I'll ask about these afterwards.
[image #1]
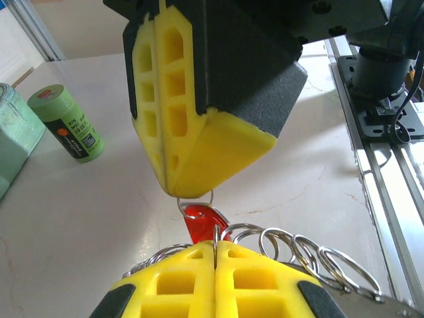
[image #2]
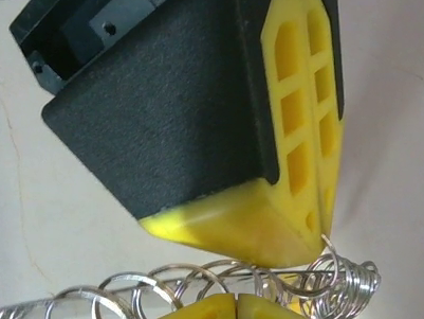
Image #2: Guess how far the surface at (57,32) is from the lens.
9.0 cm
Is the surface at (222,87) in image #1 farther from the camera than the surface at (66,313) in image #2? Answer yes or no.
No
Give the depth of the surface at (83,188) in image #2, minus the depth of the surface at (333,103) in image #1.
-10.4 cm
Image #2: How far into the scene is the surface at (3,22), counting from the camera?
33.7 cm
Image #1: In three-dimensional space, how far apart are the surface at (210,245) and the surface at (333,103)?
36.1 cm
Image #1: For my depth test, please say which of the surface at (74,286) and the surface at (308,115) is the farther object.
The surface at (308,115)
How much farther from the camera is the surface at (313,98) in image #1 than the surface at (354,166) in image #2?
7.5 cm
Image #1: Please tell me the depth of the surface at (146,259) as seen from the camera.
27.3 cm
